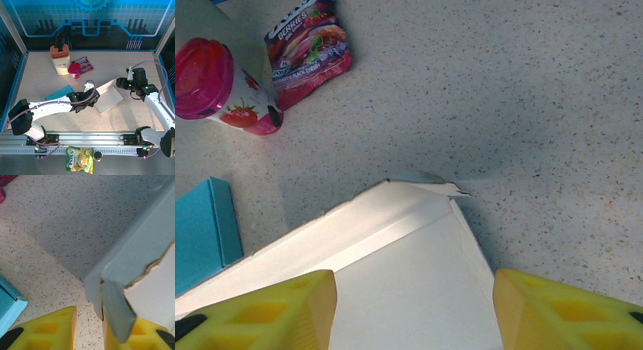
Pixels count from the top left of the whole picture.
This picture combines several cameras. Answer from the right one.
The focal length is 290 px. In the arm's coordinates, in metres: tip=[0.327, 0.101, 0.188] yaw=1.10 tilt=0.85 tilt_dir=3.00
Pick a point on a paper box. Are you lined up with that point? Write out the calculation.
Paper box: at (409, 284)
Spot straight below the gripper: (484, 279)
Error right in the picture ~ -0.070 m
Error up in the picture ~ -0.005 m
Picture right, in the arm's axes = (cos(yaw), sin(yaw)) = (cos(1.10), sin(1.10)) = (0.454, 0.891)
Picture up, in the arm's axes = (-sin(yaw), cos(yaw)) = (-0.891, 0.454)
Move = error right * picture right + error up * picture up = -0.070 * (0.454, 0.891) + (-0.005) * (-0.891, 0.454) = (-0.027, -0.065) m
Goal = tip + move = (0.327, 0.101) + (-0.027, -0.065) = (0.300, 0.036) m
Length of the move = sqrt((-0.027)**2 + (-0.065)**2) = 0.070 m
Lined up (within 0.02 m)? 0.070 >= 0.02, so no
